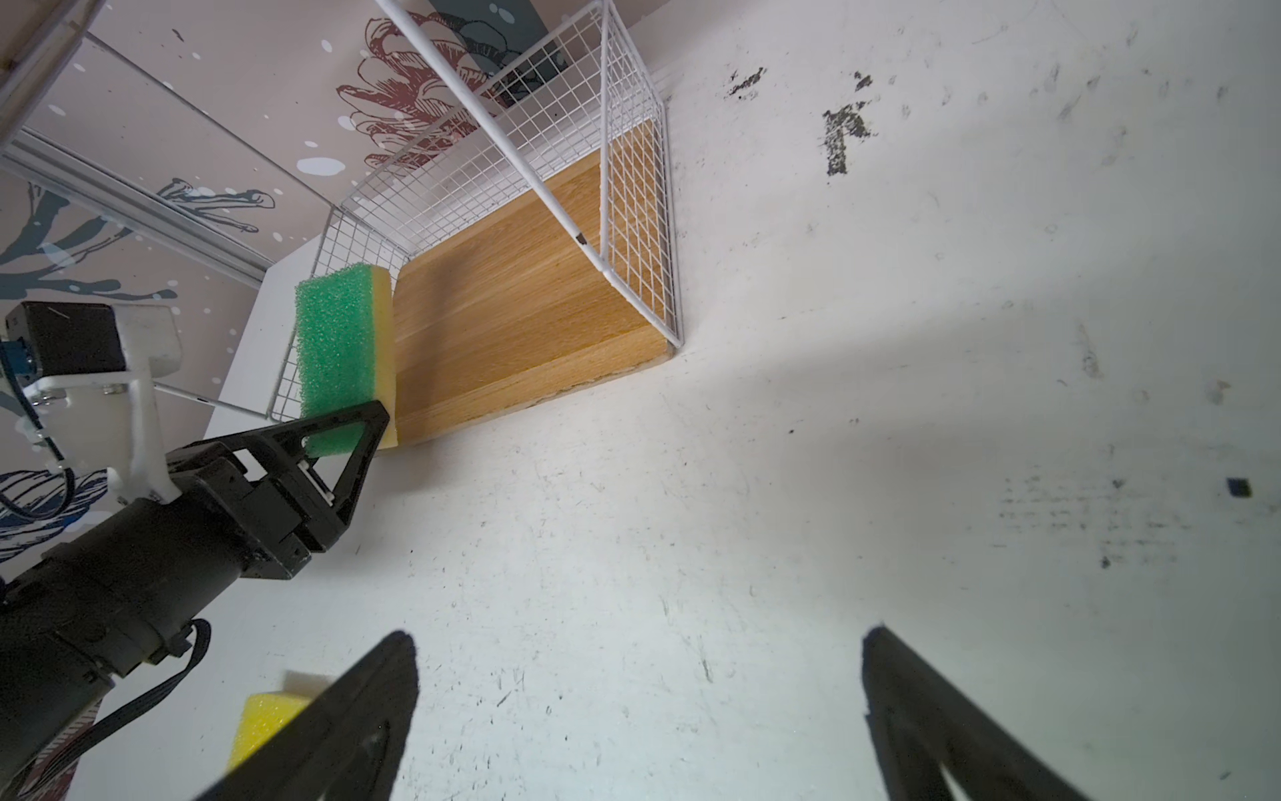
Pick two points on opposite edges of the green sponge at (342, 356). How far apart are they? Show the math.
True size ≈ 6.8 cm
Edges: (297, 358), (393, 354)
Size in the image = sqrt((393 - 297)^2 + (358 - 354)^2) = 96 px
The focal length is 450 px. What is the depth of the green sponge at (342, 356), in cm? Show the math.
Depth = focal length * true size / size in the image = 450 * 6.8 / 96 = 31.9 cm
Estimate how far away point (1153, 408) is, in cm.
15.6
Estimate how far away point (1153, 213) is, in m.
0.173
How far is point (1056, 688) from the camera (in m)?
0.145
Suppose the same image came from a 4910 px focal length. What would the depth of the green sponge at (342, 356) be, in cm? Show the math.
Depth = focal length * true size / size in the image = 4910 * 6.8 / 96 = 347.8 cm
